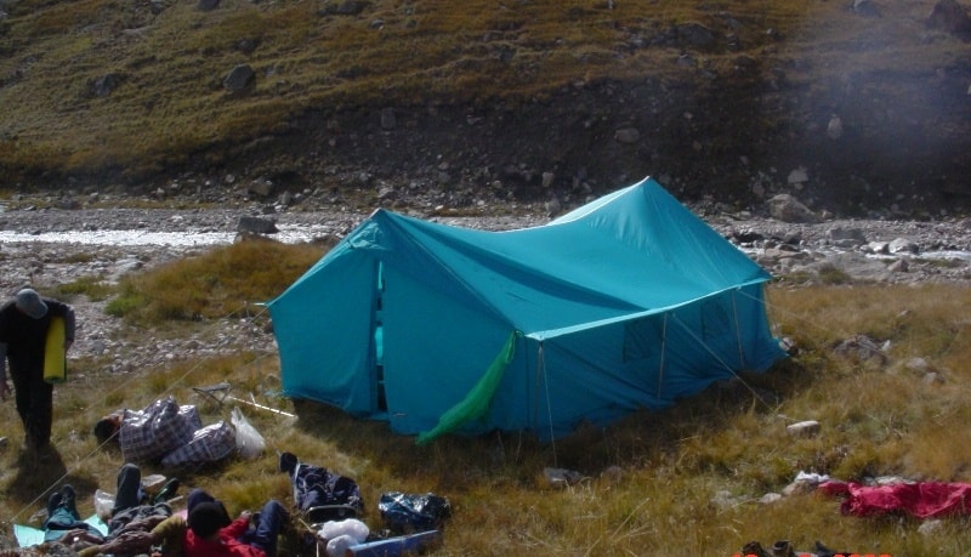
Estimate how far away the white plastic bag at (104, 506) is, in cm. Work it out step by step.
Endpoints: (103, 490), (103, 520)
Physical size ~ 24.0 cm
Size in the image = 520 - 490 = 30 px
Focal length ~ 1120 px
Depth = focal length * physical size / size in the image = 1120 * 24.0 / 30 = 896.0 cm
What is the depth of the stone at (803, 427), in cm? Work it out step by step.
Endpoints: (785, 430), (820, 425)
Physical size ~ 30.0 cm
Size in the image = sqrt((820 - 785)**2 + (430 - 425)**2) = 35 px
Depth = focal length * physical size / size in the image = 1120 * 30.0 / 35 = 960.0 cm
